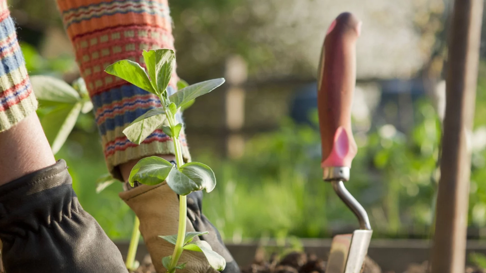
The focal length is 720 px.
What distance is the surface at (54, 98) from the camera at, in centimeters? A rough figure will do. 74
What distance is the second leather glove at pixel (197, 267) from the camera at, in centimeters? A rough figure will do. 61
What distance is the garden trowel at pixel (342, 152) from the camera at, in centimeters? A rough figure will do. 67
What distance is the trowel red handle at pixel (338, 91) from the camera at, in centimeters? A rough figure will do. 66
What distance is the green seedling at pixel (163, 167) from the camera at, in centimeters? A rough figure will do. 53
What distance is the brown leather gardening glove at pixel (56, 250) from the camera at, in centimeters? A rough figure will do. 53
